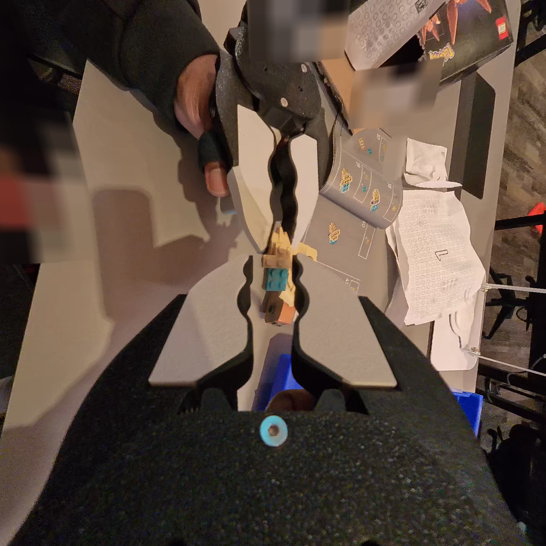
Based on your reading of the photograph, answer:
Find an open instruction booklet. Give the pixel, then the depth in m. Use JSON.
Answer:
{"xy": [354, 206], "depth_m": 0.323}

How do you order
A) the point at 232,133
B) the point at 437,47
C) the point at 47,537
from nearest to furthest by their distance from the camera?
the point at 47,537 < the point at 232,133 < the point at 437,47

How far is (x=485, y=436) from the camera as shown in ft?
6.649

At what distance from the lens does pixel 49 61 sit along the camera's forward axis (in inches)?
10.98

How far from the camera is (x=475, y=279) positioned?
0.403 metres

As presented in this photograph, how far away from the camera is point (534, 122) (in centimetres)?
244.9

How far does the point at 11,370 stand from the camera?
0.921 ft

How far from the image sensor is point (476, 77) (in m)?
0.485

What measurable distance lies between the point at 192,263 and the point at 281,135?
0.516 ft

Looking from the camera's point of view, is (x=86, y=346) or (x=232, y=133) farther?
(x=86, y=346)

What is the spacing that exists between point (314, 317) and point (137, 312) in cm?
21.8

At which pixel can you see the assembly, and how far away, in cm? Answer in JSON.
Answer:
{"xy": [276, 277], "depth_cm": 15.5}

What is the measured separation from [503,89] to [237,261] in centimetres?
81.1

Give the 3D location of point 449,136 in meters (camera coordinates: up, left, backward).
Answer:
(0.269, -0.346, -0.450)

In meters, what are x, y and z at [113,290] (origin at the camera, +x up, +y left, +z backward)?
(-0.017, 0.158, -0.227)

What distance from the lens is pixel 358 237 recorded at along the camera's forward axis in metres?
0.352

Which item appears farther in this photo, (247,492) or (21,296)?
(21,296)

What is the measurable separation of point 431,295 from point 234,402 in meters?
0.350

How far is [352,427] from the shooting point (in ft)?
0.166
